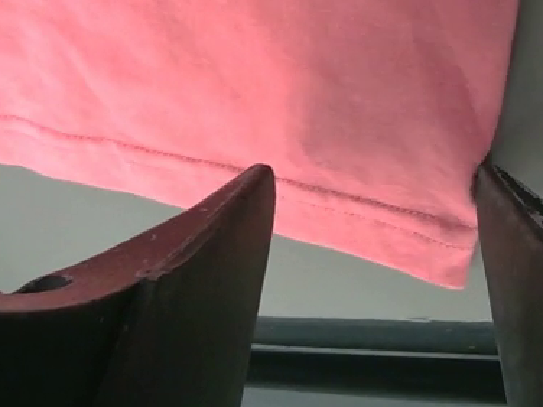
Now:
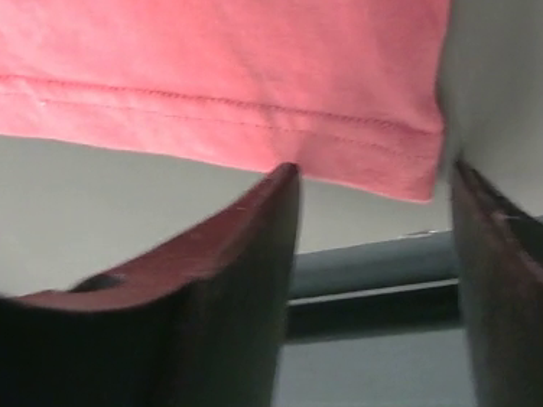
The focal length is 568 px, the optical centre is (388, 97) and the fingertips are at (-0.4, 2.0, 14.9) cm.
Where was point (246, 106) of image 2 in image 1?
[305, 187]
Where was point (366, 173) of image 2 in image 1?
[406, 257]
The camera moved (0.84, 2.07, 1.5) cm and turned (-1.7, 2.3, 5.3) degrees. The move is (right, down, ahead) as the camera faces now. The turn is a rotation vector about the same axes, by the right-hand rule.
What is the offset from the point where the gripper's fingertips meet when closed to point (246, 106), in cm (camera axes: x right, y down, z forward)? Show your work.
In image 1: (305, 187)
Lens distortion: small
Without the rotation = (305, 187) rotated by (1.7, -2.3, -5.3) degrees = (290, 179)
Shift in y = 179 - 106 = 73 px
Pixels from centre = 179 - 97 = 82 px
Depth = (focal length * move down - pixels from centre * move ahead) / shift = (568 * 2.07 - 82 * 1.5) / 73 = (1175.76 - 123) / 73 = 1052.76 / 73 = 14.4 cm
Right of the camera = (x - centre x) * depth / focal length = (246 - 388) * 14.4 / 568 = -3.6 cm
Down from the camera = (y - centre y) * depth / focal length = (106 - 97) * 14.4 / 568 = 0.2 cm
From the fingertips = (right, down, depth) - fingertips = (-3.6, 0.2, 14.4) - (-0.4, 2.0, 14.9) = (-3.2, -1.8, -0.5) cm
If I closed now, would that point be between the fingertips? maybe
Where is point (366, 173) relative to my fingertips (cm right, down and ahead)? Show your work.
In image 1: (406, 257)
Lens distortion: small
Without the rotation = (406, 257) rotated by (1.7, -2.3, -5.3) degrees = (397, 238)
Shift in y = 238 - 173 = 65 px
Pixels from centre = 238 - 97 = 141 px
Depth = (focal length * move down - pixels from centre * move ahead) / shift = (568 * 2.07 - 141 * 1.5) / 65 = (1175.76 - 211.5) / 65 = 964.26 / 65 = 14.8 cm
Right of the camera = (x - centre x) * depth / focal length = (366 - 388) * 14.8 / 568 = -0.6 cm
Down from the camera = (y - centre y) * depth / focal length = (173 - 97) * 14.8 / 568 = 2.0 cm
From the fingertips = (right, down, depth) - fingertips = (-0.6, 2.0, 14.8) - (-0.4, 2.0, 14.9) = (-0.2, 0.0, -0.1) cm
If I closed now, would that point be between the fingertips? yes
